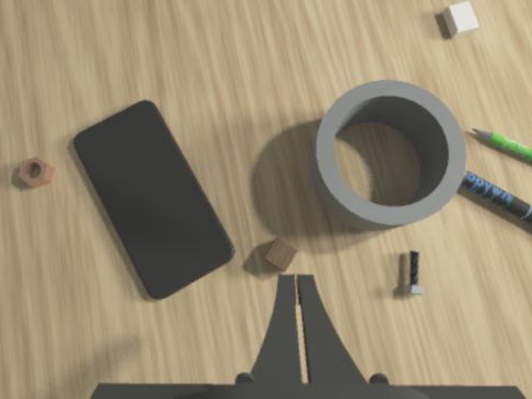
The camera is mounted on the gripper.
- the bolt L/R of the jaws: right
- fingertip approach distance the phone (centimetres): 11
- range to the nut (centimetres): 28
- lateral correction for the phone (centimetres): left: 10
